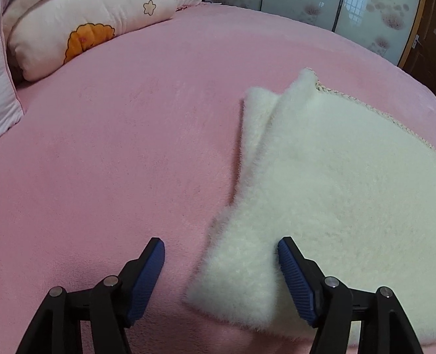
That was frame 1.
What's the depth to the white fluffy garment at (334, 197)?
Around 125 millimetres.
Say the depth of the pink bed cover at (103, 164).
Roughly 147 millimetres.
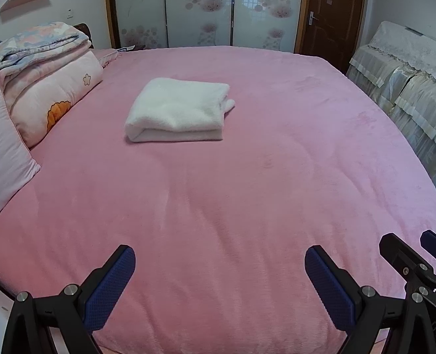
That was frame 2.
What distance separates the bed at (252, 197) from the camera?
That's 373 millimetres.
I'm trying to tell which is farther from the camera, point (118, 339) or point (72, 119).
Point (72, 119) is further.
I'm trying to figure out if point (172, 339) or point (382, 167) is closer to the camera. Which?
I'd say point (172, 339).
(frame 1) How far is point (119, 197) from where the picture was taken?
It's about 129 millimetres away.
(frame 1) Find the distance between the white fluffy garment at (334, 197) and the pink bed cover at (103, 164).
I'd say 178 millimetres.
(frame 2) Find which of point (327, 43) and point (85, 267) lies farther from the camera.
Point (327, 43), it's more distant.
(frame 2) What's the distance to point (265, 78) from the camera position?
820 millimetres, roughly.
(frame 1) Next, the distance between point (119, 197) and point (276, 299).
Somewhere around 117 millimetres.
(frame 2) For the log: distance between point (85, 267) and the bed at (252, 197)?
Approximately 332 millimetres.
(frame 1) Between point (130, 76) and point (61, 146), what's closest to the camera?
Point (61, 146) is the nearer one.
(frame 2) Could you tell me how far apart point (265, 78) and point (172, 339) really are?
~943 millimetres
